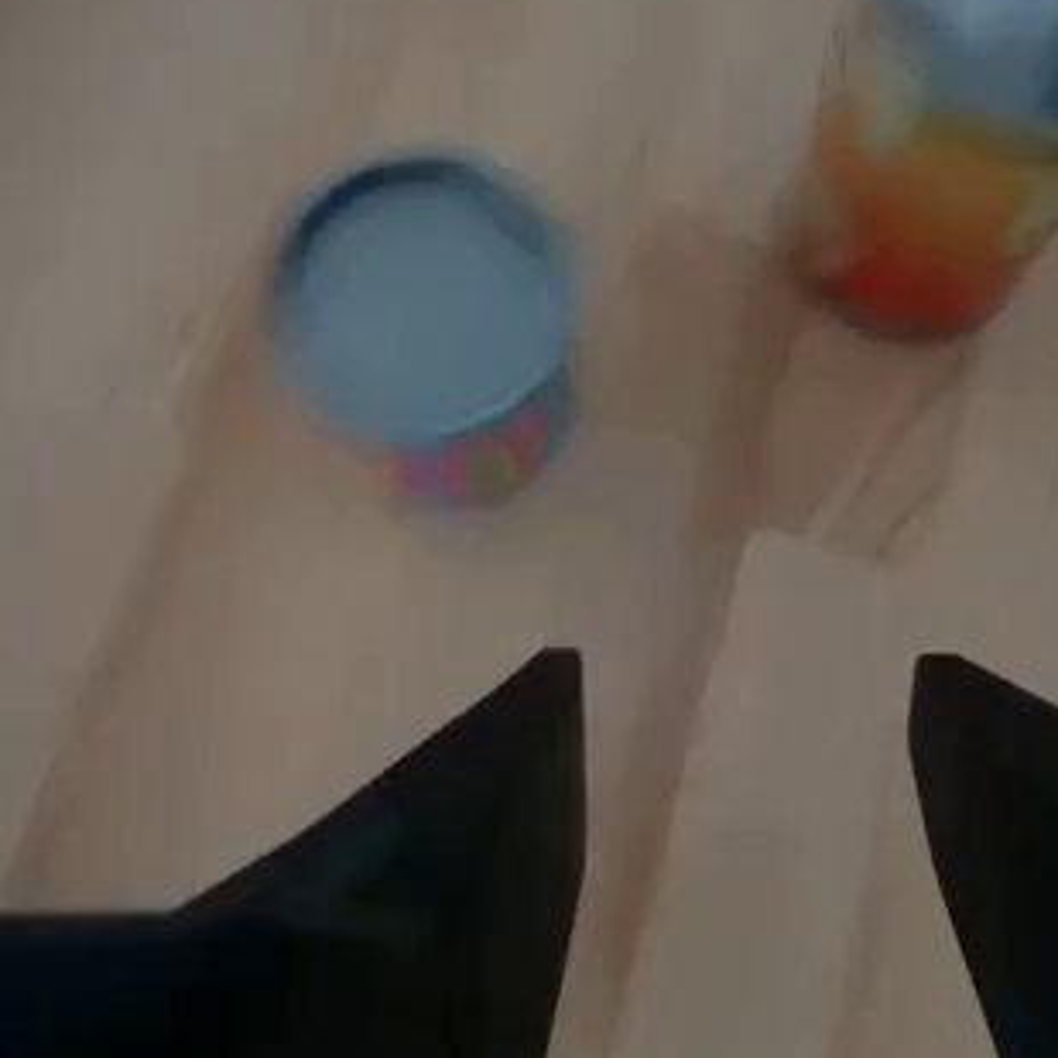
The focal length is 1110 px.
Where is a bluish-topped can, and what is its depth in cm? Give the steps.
Pixel: (426, 282)
Opposite edges: (422, 155), (422, 501)
Size in the image = 501 - 155 = 346 px
Physical size ≈ 7.8 cm
Distance from the camera = focal length * physical size / size in the image = 1110 * 7.8 / 346 = 25.0 cm
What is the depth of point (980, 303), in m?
0.277
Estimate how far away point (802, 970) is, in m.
0.257
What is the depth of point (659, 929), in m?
0.257
